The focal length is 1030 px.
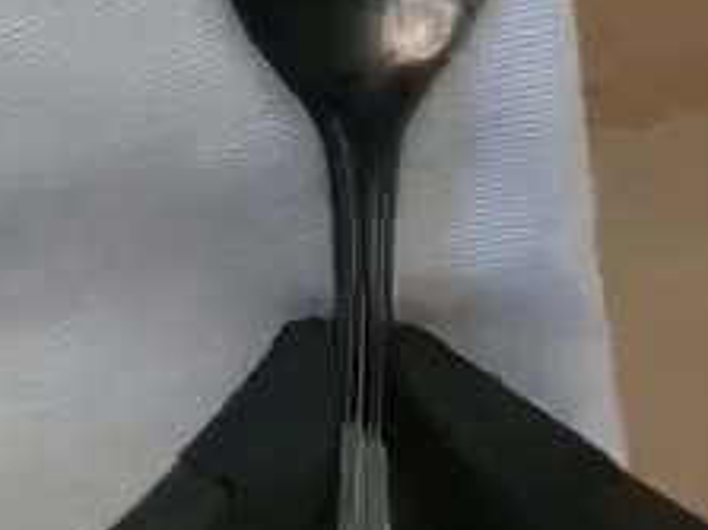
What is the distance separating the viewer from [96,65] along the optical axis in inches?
3.55

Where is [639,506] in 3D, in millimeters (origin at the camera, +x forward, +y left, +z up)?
(69, -18, -15)

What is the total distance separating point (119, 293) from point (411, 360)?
3.1cm

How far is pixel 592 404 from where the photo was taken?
12.5 centimetres

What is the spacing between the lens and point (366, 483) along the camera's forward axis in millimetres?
98

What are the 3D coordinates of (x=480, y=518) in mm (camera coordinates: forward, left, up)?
(69, -8, -16)

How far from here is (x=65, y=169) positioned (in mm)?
96

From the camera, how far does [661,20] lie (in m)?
0.102

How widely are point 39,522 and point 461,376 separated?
0.054 m

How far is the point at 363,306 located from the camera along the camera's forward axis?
10.1cm

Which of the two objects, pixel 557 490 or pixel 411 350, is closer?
pixel 557 490

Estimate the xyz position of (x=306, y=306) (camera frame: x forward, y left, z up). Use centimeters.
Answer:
(10.6, 0.5, -0.4)

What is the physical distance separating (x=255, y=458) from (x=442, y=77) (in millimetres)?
42

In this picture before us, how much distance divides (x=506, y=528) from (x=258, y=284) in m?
0.045

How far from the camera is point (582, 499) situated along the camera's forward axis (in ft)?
0.228

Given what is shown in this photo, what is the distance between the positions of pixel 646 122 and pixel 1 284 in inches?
2.67

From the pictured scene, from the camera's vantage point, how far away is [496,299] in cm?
11.1

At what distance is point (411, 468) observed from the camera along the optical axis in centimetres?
8.5

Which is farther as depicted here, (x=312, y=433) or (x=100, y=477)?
(x=100, y=477)

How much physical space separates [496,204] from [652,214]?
0.020 m
